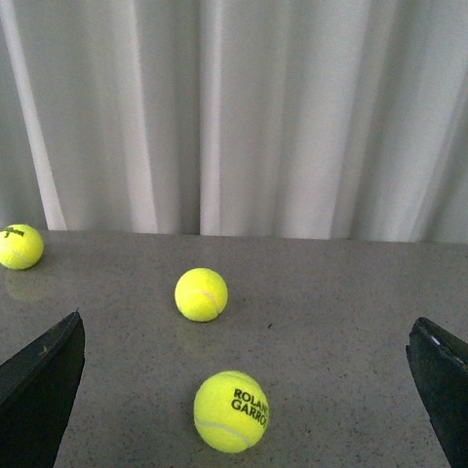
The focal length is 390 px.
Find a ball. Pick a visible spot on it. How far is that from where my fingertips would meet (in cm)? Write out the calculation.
Where the fingertips would meet: pixel (238, 325), depth ≈ 10.0 cm
Ball: pixel (232, 413), depth ≈ 32.4 cm
Forward = object depth - fingertip depth = 32.4 - 10.0 = 22.4 cm
Right of the fingertips ≈ 1.3 cm
Down from the fingertips ≈ 12.4 cm
Distance = sqrt(forward^2 + right^2 + down^2) = sqrt(22.4^2 + 1.3^2 + 12.4^2) = 25.6 cm
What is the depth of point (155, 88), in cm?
56.2
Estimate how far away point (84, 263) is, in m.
0.619
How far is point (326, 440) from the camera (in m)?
0.361
